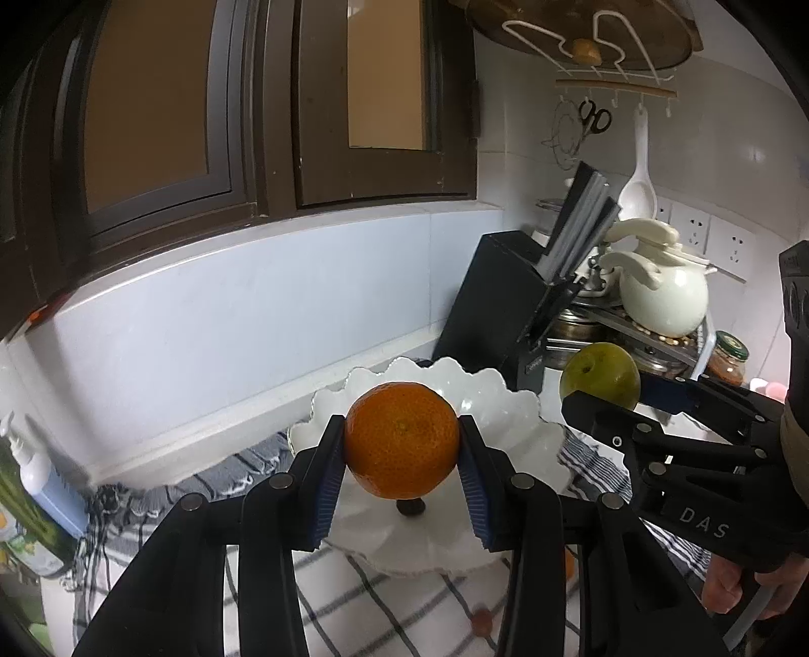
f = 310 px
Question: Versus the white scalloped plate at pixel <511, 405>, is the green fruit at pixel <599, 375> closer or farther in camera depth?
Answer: Closer.

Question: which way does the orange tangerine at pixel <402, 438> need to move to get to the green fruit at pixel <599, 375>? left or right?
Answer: Right.

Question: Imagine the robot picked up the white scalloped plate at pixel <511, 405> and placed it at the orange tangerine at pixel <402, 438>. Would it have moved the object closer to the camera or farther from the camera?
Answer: Closer.

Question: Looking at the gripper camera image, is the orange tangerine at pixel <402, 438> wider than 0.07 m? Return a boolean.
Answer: False

